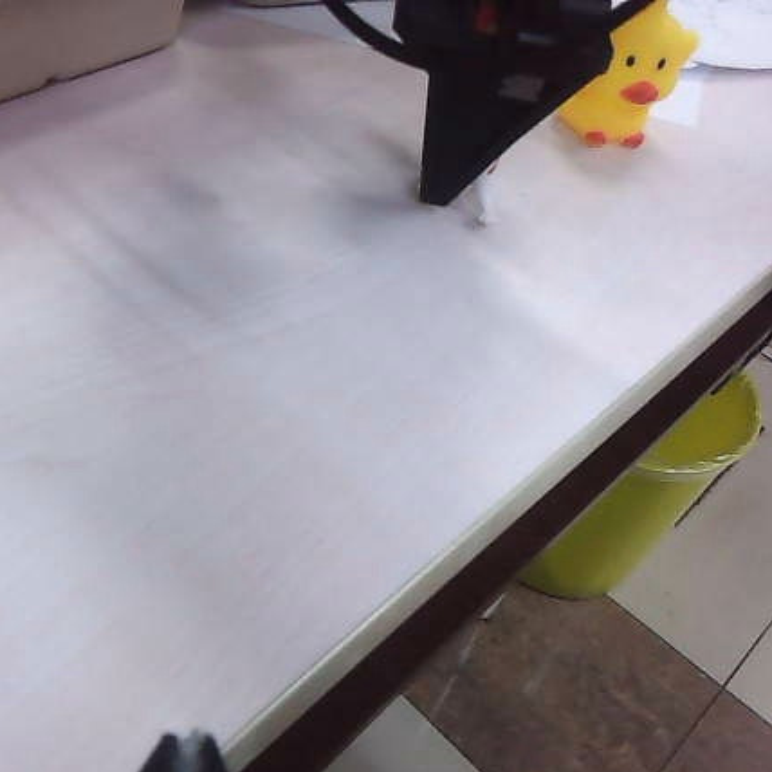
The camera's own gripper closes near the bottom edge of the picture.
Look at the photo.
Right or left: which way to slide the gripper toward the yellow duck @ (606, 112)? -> right
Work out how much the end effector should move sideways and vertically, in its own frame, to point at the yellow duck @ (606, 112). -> 14.0 cm right and 3.3 cm up
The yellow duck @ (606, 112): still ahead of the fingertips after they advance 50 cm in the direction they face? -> nope
